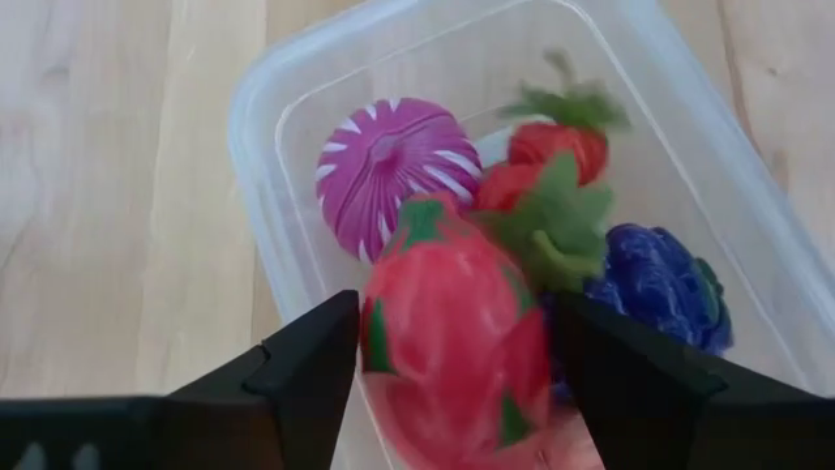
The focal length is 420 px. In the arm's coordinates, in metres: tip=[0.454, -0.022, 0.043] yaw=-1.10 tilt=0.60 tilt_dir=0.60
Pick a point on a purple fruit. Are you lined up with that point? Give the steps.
Purple fruit: at (652, 294)
Going straight down, the gripper lands at: (459, 312)
Offset right in the picture ≈ 0.048 m
Offset up in the picture ≈ 0.004 m
Picture right, in the arm's axes = (cos(yaw), sin(yaw)) = (cos(-1.10), sin(-1.10)) = (0.454, -0.891)
Picture up, in the arm's axes = (-sin(yaw), cos(yaw)) = (0.891, 0.454)
Move = offset right × picture right + offset up × picture up = 0.048 × (0.454, -0.891) + 0.004 × (0.891, 0.454) = (0.025, -0.041) m
Goal = tip + move = (0.454, -0.022) + (0.025, -0.041) = (0.479, -0.063) m
Distance to move = √(0.025² + (-0.041)²) = 0.048 m
Lined up (within 0.02 m)? 0.048 ≥ 0.02, so no
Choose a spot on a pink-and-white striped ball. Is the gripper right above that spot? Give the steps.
Pink-and-white striped ball: at (397, 165)
Going straight down, the gripper lands at: (459, 312)
Offset right in the picture ≈ -0.017 m
Offset up in the picture ≈ 0.041 m
Picture right, in the arm's axes = (cos(yaw), sin(yaw)) = (cos(-1.10), sin(-1.10)) = (0.454, -0.891)
Picture up, in the arm's axes = (-sin(yaw), cos(yaw)) = (0.891, 0.454)
Move = offset right × picture right + offset up × picture up = -0.017 × (0.454, -0.891) + 0.041 × (0.891, 0.454) = (0.029, 0.034) m
Goal = tip + move = (0.454, -0.022) + (0.029, 0.034) = (0.483, 0.012) m
Distance to move = √(0.029² + 0.034²) = 0.045 m
Lined up (within 0.02 m)? 0.045 ≥ 0.02, so no
